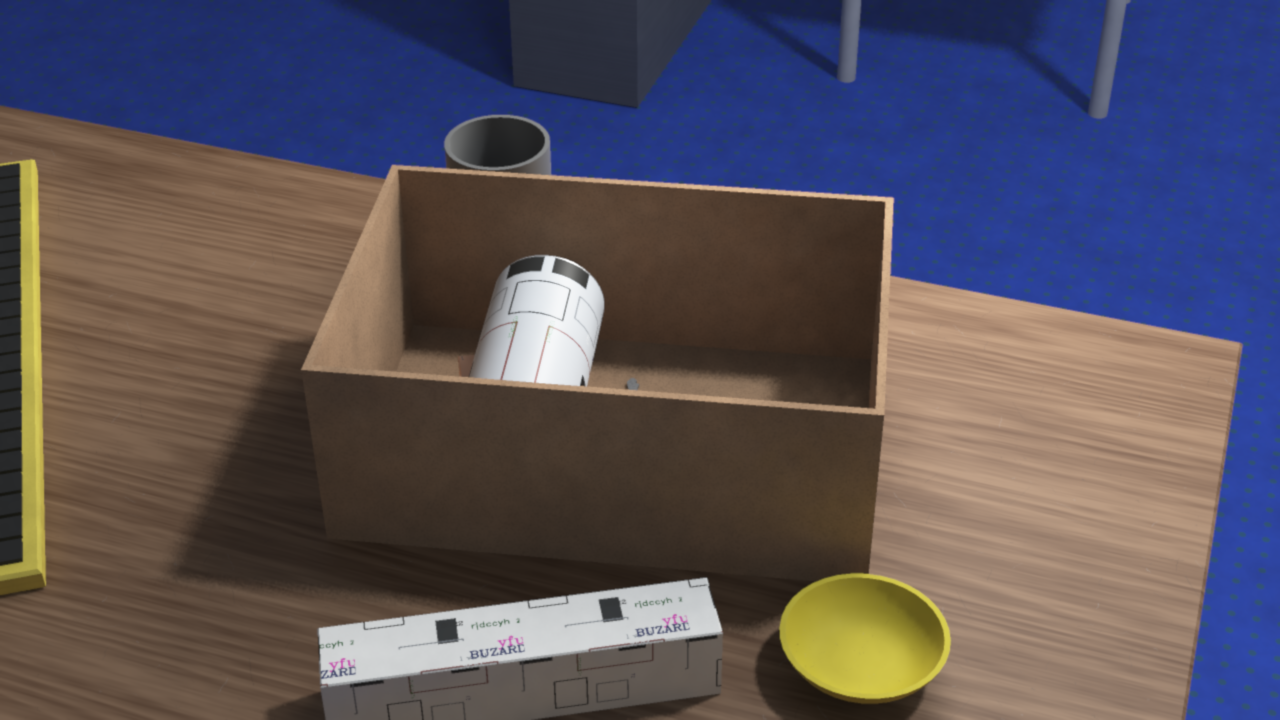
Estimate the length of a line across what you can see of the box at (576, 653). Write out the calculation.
Real size ≈ 19.6 cm
Endpoints: (320, 687), (722, 635)
Apparent size = √((722 - 320)² + (687 - 635)²) = 405 px
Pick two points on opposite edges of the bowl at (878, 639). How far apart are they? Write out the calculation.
Real size ≈ 8.6 cm
Endpoints: (780, 639), (949, 639)
Apparent size = 949 - 780 = 169 px
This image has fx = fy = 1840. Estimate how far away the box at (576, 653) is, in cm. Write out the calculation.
Distance = focal length · real size / apparent size = 1840 · 19.6 / 405 = 89.0 cm
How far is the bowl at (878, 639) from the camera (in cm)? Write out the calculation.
Distance = focal length · real size / apparent size = 1840 · 8.6 / 169 = 93.6 cm
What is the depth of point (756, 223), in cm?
109.4
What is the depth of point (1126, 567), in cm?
100.3
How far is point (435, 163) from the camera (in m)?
2.63
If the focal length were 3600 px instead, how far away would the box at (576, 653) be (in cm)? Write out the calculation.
Distance = focal length · real size / apparent size = 3600 · 19.6 / 405 = 174.2 cm
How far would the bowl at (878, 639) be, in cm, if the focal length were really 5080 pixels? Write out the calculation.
Distance = focal length · real size / apparent size = 5080 · 8.6 / 169 = 258.5 cm
